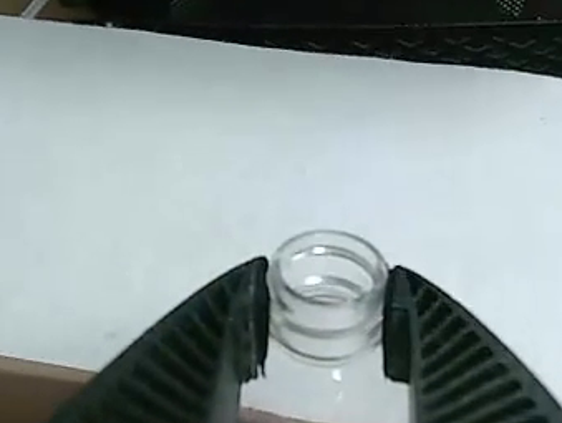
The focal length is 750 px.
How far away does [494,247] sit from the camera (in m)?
0.313

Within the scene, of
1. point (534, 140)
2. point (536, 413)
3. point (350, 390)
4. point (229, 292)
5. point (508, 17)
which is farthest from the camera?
point (508, 17)

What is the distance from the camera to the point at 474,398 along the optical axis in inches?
4.04

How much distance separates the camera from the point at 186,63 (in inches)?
16.88

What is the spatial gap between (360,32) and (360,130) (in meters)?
0.228

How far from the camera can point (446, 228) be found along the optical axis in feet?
1.060

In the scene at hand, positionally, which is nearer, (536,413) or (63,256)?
(536,413)

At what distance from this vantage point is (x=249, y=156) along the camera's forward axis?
0.365 metres

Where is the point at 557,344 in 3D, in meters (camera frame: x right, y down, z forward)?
(0.104, 0.050, 0.274)

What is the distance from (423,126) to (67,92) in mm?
188

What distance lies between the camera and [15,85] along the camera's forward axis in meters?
0.412

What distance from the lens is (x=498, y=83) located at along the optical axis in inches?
16.07

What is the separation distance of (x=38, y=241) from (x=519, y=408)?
0.857 feet

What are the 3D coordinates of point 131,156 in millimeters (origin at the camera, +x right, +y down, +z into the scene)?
(-71, -26, 366)

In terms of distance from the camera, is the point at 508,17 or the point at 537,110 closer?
the point at 537,110

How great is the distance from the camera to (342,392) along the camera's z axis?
261 millimetres

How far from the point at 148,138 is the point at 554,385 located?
0.734 ft

